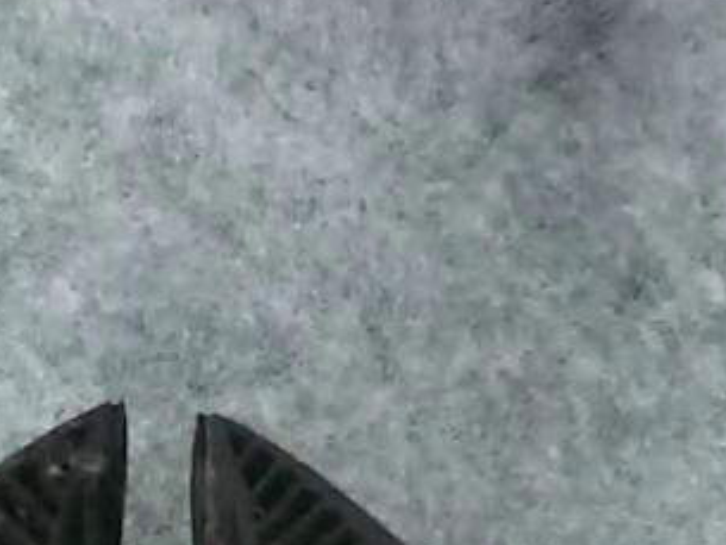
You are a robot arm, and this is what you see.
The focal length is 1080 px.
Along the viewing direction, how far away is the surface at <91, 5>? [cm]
20.1
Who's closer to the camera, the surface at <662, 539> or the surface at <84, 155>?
surface at <84, 155>
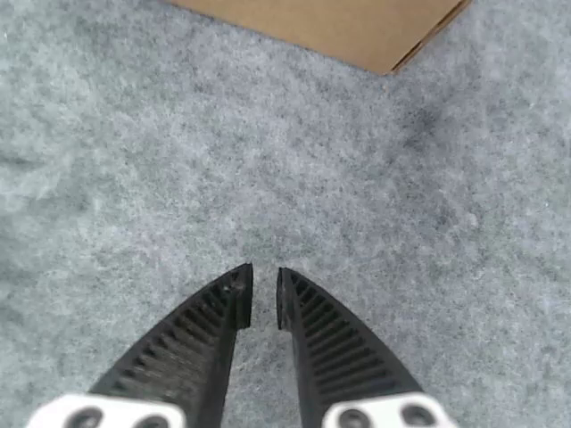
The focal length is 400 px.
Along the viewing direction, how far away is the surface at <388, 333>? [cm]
21.2
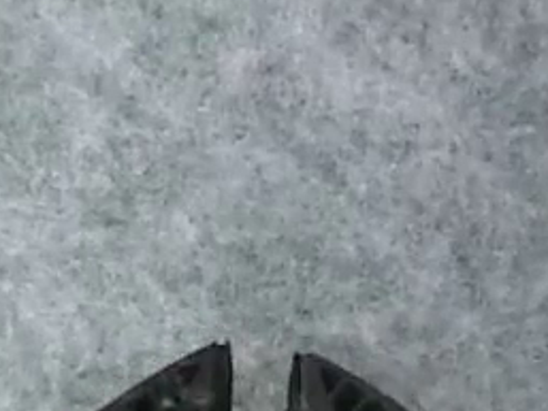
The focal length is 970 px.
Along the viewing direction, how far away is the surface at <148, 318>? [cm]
14.9
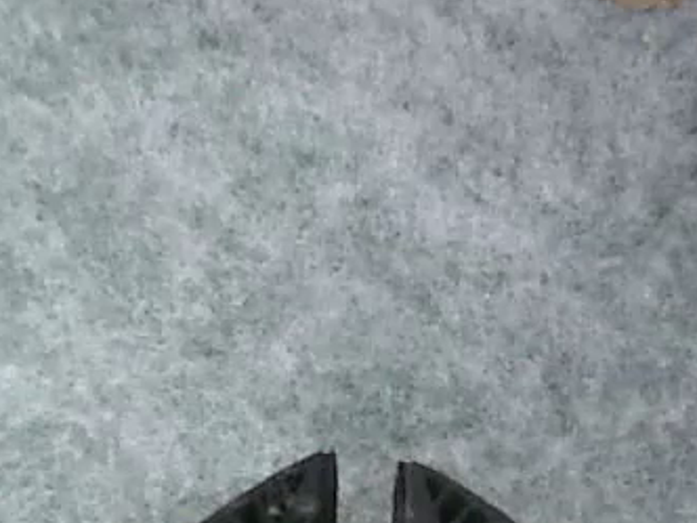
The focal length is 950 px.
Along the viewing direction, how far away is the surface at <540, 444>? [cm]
20.6
